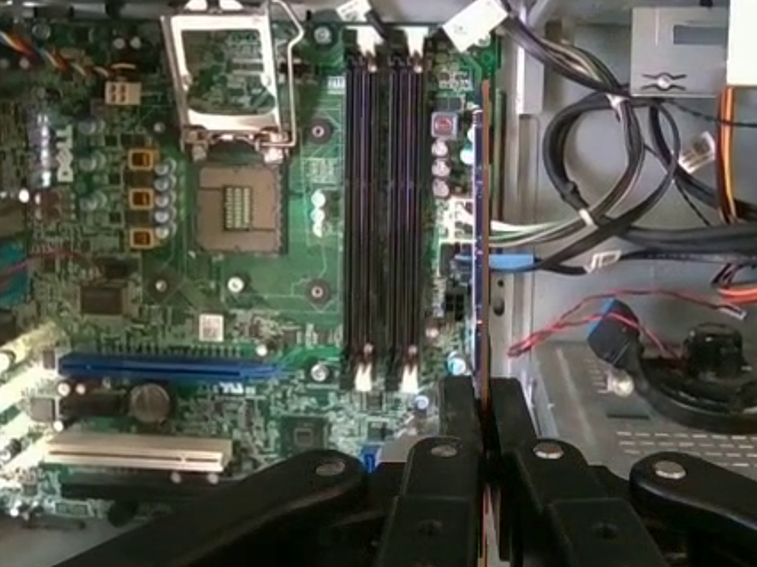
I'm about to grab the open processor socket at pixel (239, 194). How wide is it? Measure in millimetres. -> 40 millimetres
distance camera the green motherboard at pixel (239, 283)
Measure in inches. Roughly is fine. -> 13 inches
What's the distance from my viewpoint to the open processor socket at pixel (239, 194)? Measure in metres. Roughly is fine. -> 0.33 metres
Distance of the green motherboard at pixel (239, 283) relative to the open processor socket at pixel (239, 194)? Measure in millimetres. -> 42 millimetres
